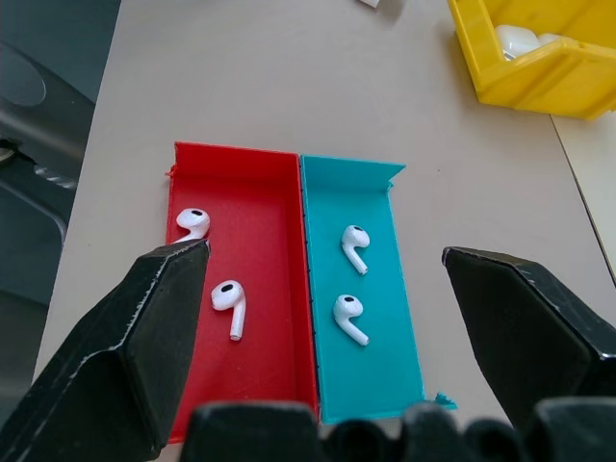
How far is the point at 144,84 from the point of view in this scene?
25.8cm

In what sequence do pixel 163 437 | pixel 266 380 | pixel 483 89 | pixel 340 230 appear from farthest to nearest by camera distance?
pixel 483 89 → pixel 340 230 → pixel 266 380 → pixel 163 437

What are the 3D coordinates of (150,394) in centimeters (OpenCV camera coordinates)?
(-2.6, 2.8, 6.3)

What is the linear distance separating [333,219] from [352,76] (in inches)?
5.49

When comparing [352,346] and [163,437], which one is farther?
[352,346]

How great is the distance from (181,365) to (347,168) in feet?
0.614

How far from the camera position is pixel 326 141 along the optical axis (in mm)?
278

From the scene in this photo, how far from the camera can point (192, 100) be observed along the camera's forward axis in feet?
0.862

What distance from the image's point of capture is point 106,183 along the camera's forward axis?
0.221m

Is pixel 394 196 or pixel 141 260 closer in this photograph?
pixel 141 260

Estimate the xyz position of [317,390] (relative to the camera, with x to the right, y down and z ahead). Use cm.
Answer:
(0.6, 7.5, 17.7)

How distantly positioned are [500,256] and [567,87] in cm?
33.3

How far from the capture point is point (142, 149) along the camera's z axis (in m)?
0.236

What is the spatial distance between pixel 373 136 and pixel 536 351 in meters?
0.243

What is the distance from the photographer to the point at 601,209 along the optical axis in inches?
12.47

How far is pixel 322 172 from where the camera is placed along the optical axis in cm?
24.5

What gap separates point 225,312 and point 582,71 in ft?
1.116

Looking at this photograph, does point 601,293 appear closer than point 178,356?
No

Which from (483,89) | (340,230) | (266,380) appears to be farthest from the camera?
(483,89)

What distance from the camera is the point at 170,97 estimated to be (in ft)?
0.850

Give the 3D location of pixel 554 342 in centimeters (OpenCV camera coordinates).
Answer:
(4.2, 1.9, 6.4)

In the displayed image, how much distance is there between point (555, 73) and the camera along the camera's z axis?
1.015ft

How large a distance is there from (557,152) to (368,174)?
0.671 feet
